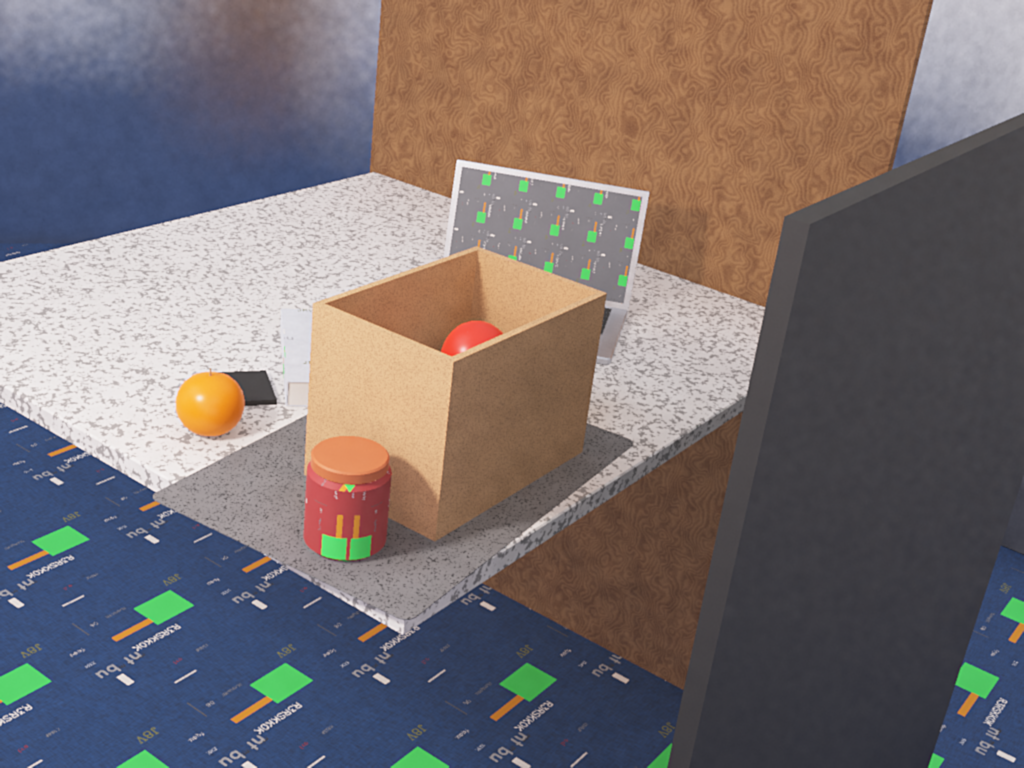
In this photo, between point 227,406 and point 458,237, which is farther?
point 458,237

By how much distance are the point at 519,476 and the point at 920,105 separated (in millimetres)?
4066

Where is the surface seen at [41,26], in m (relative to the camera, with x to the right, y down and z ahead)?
(-1.461, -1.110, 4.003)

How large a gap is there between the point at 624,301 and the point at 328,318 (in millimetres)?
768

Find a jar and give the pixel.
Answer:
[347, 498]

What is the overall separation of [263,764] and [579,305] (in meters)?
1.164

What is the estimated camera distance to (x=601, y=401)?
1.798 m

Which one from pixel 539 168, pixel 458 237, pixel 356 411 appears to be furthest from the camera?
pixel 539 168

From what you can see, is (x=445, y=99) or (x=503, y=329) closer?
(x=503, y=329)

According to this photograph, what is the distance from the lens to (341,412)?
4.778 feet

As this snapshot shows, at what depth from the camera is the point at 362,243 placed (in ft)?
7.423

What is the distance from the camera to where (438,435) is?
4.518 ft

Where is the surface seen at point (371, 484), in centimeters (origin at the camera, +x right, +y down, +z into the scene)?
(-14.6, 10.4, 134.1)

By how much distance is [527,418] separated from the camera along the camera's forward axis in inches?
59.26

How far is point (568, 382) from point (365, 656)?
1.173 metres

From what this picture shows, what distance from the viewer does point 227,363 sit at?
1.774m

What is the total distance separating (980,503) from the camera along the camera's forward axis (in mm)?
1816

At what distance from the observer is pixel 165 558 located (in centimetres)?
275.9
